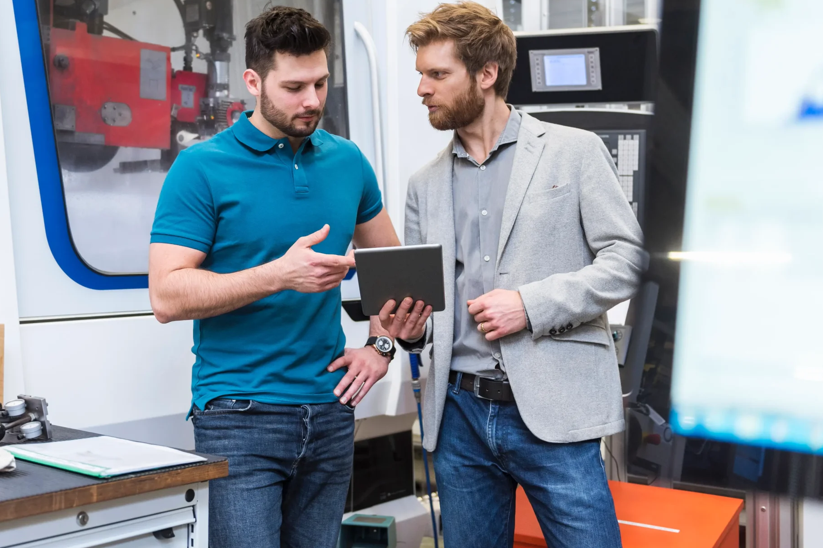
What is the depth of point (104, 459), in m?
1.535
